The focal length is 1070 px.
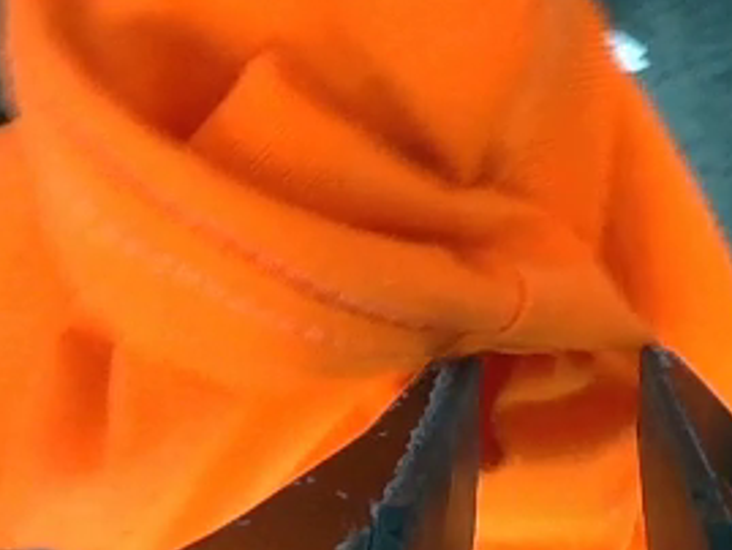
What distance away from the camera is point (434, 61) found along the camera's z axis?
0.140 m

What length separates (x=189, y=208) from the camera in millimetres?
139

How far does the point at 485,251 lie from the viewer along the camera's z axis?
0.472 ft

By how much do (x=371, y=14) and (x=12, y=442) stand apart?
7.8 centimetres

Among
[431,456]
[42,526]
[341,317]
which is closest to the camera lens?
[431,456]

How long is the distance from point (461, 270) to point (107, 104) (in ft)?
0.161

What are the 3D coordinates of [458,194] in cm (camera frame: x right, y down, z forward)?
(1.3, -1.1, 14.3)

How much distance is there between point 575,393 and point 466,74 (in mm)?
49

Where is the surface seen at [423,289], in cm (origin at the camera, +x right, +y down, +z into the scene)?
(0.8, 0.2, 13.9)

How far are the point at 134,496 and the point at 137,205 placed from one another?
41mm

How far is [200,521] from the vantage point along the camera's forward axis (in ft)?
0.510

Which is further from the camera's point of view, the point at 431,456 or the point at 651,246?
the point at 651,246

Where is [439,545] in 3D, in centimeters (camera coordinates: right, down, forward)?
(0.7, 2.7, 10.6)

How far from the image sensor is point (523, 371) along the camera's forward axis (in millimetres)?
152

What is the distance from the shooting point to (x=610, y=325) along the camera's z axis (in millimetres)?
147

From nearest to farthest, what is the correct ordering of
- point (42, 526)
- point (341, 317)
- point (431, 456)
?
1. point (431, 456)
2. point (341, 317)
3. point (42, 526)

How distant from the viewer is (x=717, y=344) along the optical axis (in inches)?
6.10

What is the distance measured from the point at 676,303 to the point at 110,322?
7.9 centimetres

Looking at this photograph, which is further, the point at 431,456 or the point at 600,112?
the point at 600,112

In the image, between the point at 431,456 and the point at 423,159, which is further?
the point at 423,159

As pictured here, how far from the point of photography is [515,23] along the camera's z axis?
13.8cm

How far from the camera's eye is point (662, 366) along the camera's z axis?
0.426ft

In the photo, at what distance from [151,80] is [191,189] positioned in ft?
0.053
